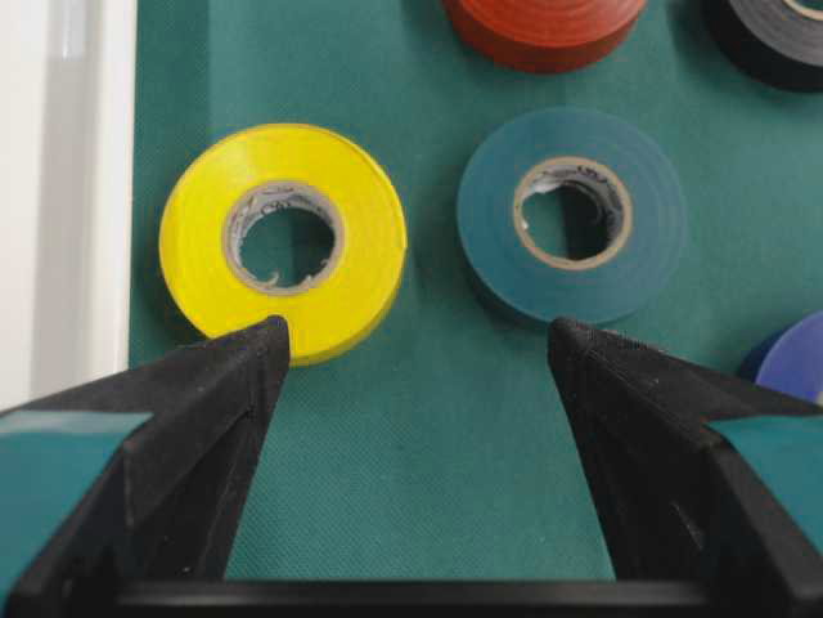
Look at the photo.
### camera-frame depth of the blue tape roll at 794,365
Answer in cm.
24 cm.

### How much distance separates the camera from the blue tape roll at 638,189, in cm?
25 cm.

